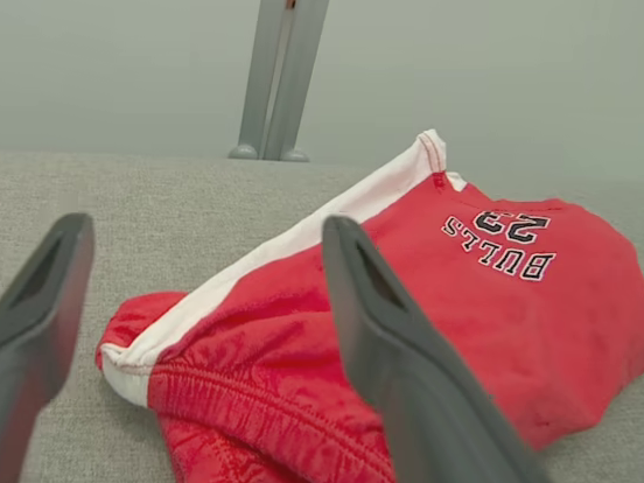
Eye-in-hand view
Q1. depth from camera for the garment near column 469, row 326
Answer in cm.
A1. Approximately 26.3 cm.

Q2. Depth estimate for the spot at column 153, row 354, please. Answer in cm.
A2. It's about 19.4 cm away.

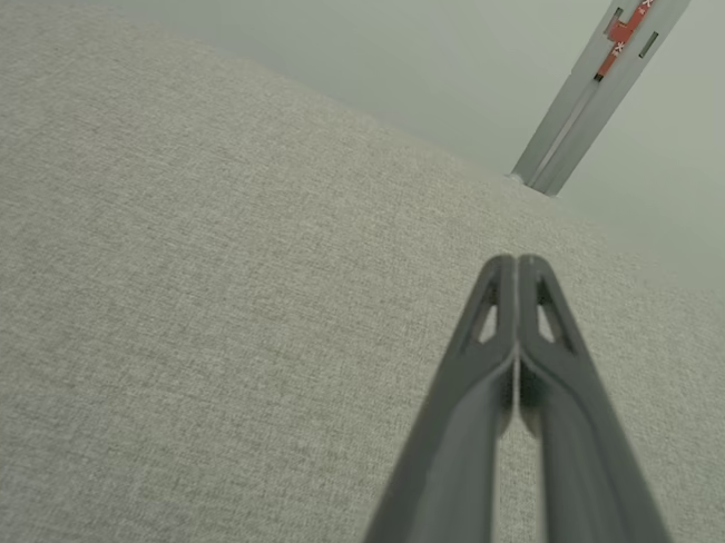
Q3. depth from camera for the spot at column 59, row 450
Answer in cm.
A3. Approximately 19.0 cm.

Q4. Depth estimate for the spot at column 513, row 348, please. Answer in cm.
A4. It's about 7.8 cm away.

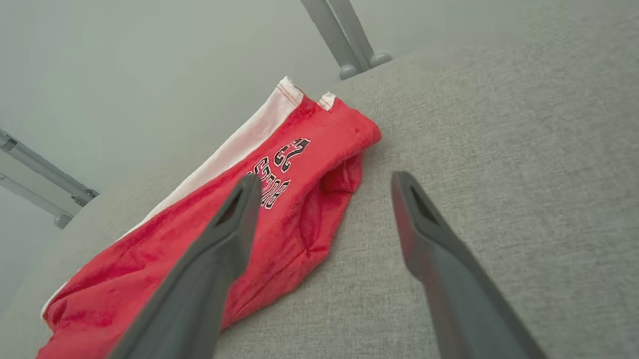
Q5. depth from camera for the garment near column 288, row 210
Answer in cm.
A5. Approximately 19.3 cm.

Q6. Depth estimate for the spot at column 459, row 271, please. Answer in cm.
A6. It's about 7.3 cm away.

